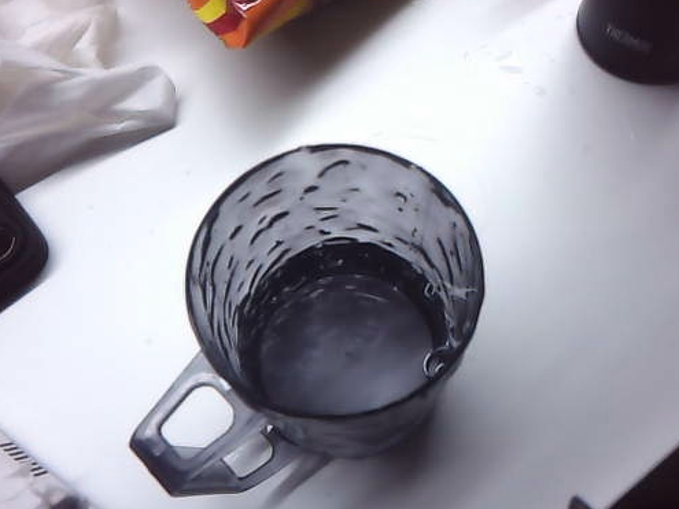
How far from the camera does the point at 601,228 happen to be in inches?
10.50

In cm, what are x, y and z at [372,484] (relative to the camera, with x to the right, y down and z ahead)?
(1.2, 8.5, 22.8)

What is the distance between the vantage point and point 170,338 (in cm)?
25.6

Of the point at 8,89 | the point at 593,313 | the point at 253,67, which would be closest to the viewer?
the point at 593,313

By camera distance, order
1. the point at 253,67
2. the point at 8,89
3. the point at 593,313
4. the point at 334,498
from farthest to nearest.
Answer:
the point at 253,67, the point at 8,89, the point at 593,313, the point at 334,498

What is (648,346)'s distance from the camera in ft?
0.801

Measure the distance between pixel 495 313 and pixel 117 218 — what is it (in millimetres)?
168

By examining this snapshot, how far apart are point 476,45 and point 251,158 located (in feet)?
0.413

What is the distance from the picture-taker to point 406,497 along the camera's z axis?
0.740ft

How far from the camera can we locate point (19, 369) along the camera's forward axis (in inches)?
10.00

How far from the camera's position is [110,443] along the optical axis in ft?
0.787

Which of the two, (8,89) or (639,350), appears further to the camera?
(8,89)

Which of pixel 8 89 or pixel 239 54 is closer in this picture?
pixel 8 89

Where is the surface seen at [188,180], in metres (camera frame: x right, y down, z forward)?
(-0.068, -0.033, 0.287)

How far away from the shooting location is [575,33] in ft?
1.022

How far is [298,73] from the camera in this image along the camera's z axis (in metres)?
0.308

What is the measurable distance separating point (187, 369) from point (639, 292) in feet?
0.616

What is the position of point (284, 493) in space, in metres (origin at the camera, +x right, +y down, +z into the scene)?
(-0.020, 0.088, 0.229)

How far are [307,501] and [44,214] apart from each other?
6.62 inches

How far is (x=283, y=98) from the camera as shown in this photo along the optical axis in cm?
30.3

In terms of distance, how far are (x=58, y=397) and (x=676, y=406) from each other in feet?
0.788

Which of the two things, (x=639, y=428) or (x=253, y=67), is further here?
(x=253, y=67)

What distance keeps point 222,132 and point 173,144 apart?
23 millimetres
